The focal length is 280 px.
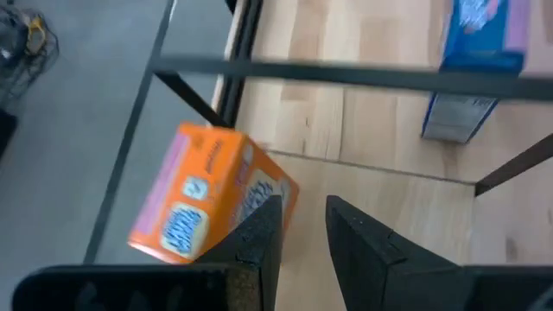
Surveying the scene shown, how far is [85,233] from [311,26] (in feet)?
5.23

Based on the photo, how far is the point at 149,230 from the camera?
13.7cm

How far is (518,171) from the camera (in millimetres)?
153

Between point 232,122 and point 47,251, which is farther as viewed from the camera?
point 47,251

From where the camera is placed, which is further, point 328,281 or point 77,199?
point 77,199

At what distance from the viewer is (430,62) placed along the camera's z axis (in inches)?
11.68

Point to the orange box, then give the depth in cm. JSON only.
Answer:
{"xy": [207, 194], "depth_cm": 13.5}

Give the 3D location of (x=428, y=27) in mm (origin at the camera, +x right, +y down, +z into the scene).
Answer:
(167, -147, 311)

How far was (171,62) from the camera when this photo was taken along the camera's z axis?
153mm

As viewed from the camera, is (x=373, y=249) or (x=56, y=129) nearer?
(x=373, y=249)

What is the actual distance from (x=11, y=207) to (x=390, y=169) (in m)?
2.20

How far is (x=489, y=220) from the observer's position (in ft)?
0.78

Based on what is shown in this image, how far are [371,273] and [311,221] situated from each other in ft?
0.57

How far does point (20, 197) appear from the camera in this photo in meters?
1.66

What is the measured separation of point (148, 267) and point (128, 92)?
191.3 cm

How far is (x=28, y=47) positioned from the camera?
216.8 cm

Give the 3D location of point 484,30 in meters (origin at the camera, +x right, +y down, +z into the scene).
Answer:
(0.121, -0.075, 0.163)

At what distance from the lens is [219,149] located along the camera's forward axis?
140 millimetres
